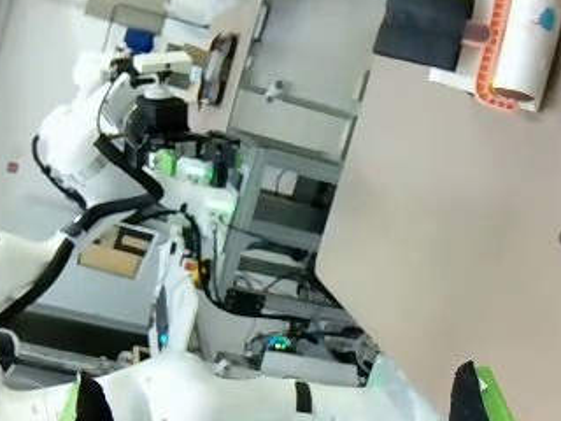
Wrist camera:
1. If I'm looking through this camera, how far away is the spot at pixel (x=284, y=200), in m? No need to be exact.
2.73 meters
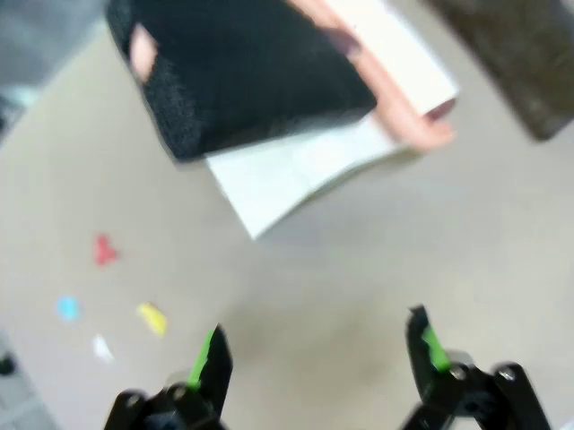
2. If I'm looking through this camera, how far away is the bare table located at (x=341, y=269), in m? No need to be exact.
0.21 meters
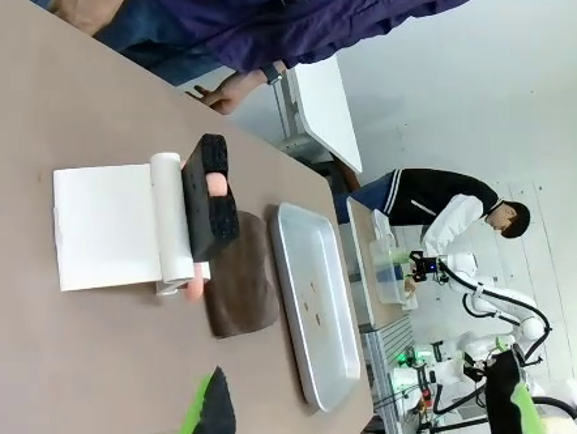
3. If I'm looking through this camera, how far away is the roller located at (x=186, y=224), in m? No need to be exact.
0.38 meters
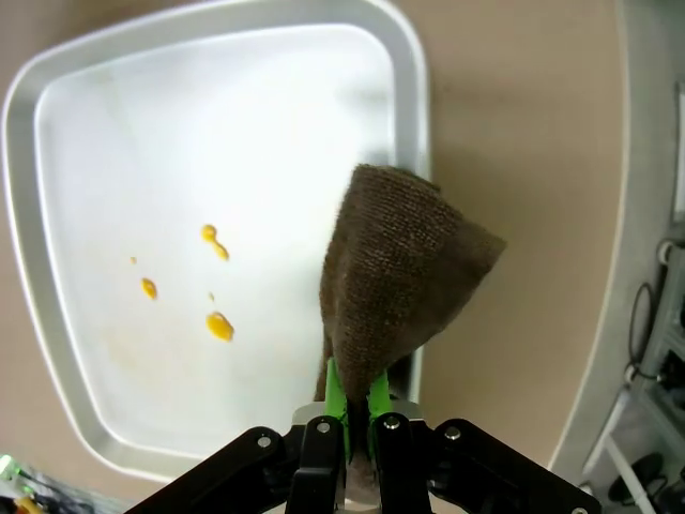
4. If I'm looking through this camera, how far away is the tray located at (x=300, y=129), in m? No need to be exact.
0.21 meters
